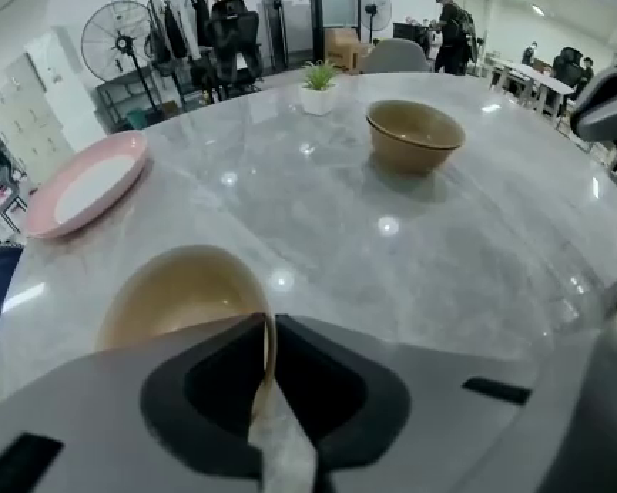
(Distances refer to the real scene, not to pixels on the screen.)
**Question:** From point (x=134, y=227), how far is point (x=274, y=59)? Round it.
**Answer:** That's roughly 3.8 m.

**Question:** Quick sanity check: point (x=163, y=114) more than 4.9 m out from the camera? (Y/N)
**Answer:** N

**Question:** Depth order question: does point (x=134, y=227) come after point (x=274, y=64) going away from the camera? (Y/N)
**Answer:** N

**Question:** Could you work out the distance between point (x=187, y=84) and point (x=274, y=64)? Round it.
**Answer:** The distance is about 1.5 m.

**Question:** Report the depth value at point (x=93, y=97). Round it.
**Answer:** The camera is 1.3 m from point (x=93, y=97).

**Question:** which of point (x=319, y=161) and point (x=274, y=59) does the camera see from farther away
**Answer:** Point (x=274, y=59) is the farther one.

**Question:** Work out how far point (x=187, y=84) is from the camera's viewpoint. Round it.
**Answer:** I'd say 2.2 m.

